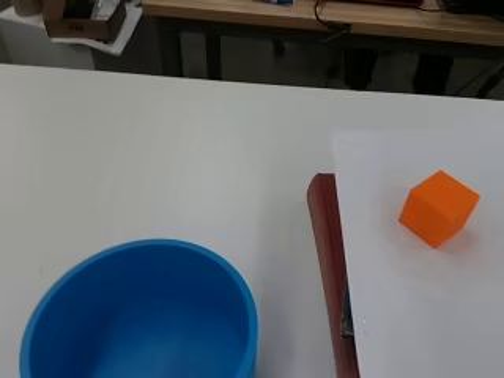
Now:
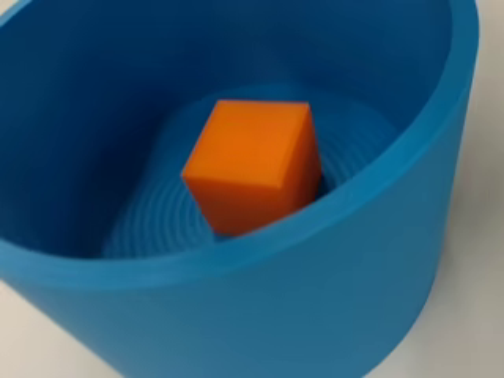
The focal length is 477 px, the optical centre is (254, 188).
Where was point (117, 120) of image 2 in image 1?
[89, 328]
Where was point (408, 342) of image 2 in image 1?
out of view
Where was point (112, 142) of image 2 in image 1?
[85, 340]
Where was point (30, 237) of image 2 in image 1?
out of view
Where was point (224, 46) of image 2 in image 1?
[155, 285]
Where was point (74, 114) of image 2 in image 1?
[70, 332]
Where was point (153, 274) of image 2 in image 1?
out of view
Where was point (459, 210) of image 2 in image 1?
out of view
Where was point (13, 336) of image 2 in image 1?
out of view
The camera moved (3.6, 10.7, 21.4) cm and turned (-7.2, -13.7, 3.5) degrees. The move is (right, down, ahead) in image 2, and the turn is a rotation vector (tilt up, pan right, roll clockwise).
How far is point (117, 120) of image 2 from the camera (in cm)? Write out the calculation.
Match in image 1: (89, 328)
Lens distortion: small
With the camera's turn undone = (89, 328) rotated by (7.2, 13.7, -3.5) degrees = (218, 265)
Shift in y = 265 - 120 = 145 px
Pixels from centre = 265 - 188 = 77 px
Depth = (focal length × move down - pixels from centre × move ahead) / shift = (477 × 10.7 - 77 × 21.4) / 145 = (5103.9 - 1647.8) / 145 = 3456.1 / 145 = 23.8 cm
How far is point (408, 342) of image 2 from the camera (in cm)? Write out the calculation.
Match in image 1: out of view, so can't triangulate
Depth ≈ 18.3 cm
